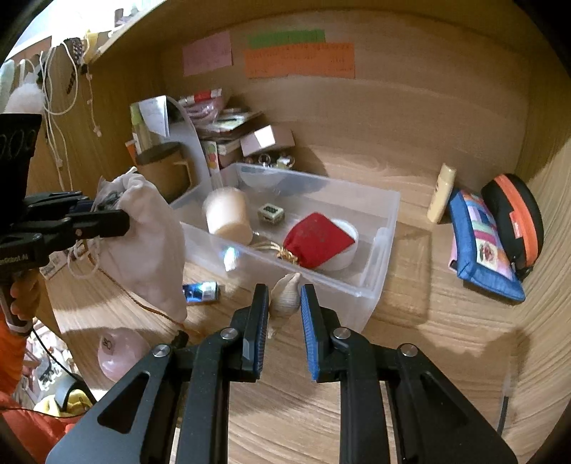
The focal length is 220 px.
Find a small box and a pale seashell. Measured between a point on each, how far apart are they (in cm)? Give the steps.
Small box: at (271, 213), depth ≈ 31.8 cm
Pale seashell: at (285, 296), depth ≈ 12.1 cm
Gap in the image plane ≈ 7.0 cm
Depth gap = 31.8 − 12.1 = 19.7 cm
Total distance = √(gap in the image plane² + depth gap²) = √(7.0² + 19.7²) = 20.9 cm
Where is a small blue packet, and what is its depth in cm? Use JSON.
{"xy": [200, 291], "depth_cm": 23.3}
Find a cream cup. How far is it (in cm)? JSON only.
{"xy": [228, 213], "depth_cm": 25.7}
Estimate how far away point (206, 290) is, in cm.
23.4
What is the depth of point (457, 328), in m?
0.17
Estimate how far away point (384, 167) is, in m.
0.35
